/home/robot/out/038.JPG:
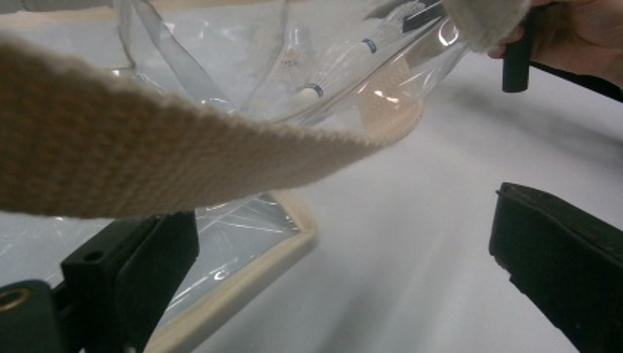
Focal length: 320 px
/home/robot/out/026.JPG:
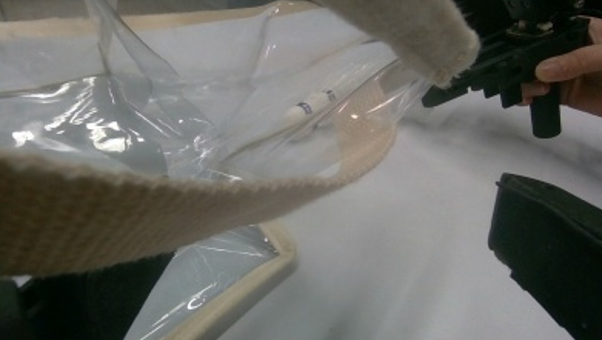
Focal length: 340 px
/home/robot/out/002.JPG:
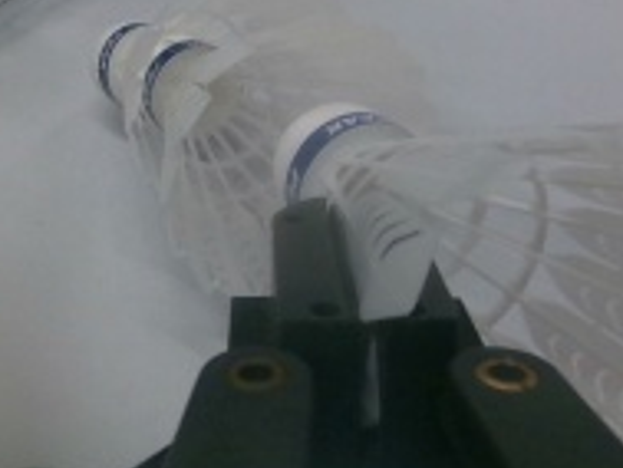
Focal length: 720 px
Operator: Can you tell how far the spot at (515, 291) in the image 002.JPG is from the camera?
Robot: 0.125 m
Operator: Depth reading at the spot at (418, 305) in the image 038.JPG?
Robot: 0.166 m
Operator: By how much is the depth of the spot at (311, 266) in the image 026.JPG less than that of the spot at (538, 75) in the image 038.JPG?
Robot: 0.295 m
